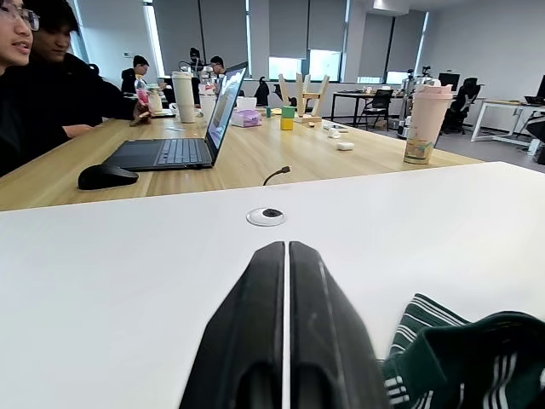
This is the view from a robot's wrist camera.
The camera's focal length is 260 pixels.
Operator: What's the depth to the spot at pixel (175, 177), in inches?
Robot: 20.0 inches
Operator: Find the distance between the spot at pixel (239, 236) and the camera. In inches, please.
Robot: 12.5 inches
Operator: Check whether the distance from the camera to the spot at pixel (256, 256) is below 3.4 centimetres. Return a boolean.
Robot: false
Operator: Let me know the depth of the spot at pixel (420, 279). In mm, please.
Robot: 258 millimetres
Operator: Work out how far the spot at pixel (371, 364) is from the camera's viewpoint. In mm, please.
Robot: 56 millimetres
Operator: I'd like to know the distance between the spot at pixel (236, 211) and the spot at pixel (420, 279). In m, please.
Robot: 0.244 metres
